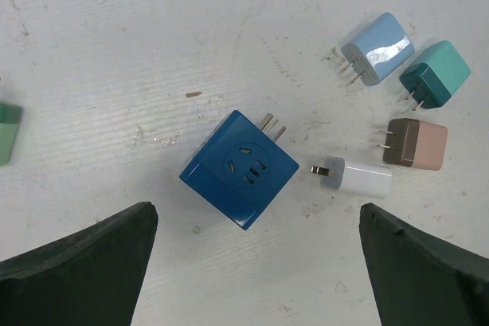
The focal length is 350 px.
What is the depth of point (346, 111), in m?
0.305
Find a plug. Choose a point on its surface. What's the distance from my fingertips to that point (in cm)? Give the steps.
Where the fingertips would meet: at (256, 209), depth ≈ 14.9 cm
Plug: at (240, 169), depth ≈ 22.7 cm
Forward = object depth − fingertip depth = 22.7 − 14.9 = 7.8 cm
Right of the fingertips ≈ -1.3 cm
Down from the fingertips ≈ -1.7 cm
Straight-line distance = √(forward² + right² + down²) = √(7.8² + (-1.3)² + (-1.7)²) = 8.1 cm
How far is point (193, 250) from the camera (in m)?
0.285
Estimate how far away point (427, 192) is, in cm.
33.0
